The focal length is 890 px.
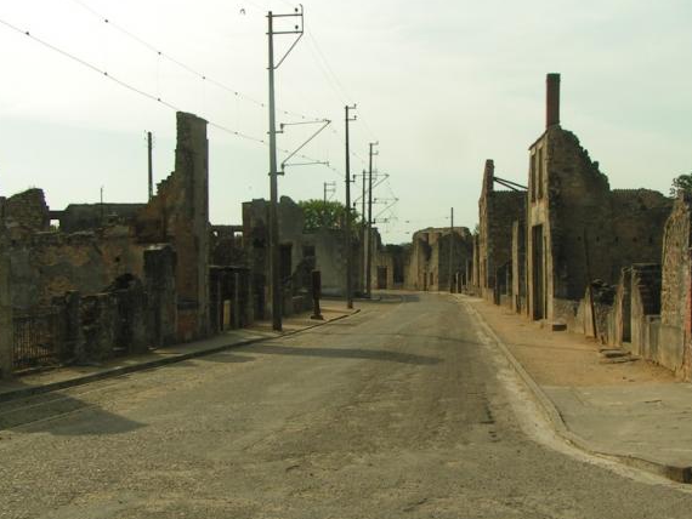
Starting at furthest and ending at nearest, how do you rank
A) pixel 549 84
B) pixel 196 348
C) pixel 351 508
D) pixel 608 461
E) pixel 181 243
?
pixel 549 84, pixel 181 243, pixel 196 348, pixel 608 461, pixel 351 508

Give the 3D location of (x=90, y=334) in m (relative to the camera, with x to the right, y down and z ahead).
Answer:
(-5.55, 1.63, 19.58)

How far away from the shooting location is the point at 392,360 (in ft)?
65.3

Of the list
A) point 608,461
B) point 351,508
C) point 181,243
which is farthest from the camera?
point 181,243

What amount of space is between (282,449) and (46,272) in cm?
2361

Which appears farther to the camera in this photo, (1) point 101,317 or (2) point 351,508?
(1) point 101,317

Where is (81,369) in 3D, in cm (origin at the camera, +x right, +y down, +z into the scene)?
(-532, 222, 1819)

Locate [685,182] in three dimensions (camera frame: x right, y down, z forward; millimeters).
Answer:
(23449, -5330, 60976)

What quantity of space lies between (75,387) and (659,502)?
11.5 meters

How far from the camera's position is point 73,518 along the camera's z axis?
670cm

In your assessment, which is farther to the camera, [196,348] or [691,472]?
[196,348]

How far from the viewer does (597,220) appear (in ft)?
112

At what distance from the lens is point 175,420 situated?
11.6m

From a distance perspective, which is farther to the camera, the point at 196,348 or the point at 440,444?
the point at 196,348

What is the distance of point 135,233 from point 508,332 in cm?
1289

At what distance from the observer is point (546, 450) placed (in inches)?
377

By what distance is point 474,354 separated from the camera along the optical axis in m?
21.8

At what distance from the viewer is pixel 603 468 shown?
861 centimetres

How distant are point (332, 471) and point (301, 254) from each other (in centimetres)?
5618

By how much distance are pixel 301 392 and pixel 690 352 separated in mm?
6414

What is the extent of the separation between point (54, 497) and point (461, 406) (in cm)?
679

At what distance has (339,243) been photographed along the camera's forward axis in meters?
75.0

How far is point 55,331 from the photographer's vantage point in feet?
61.3
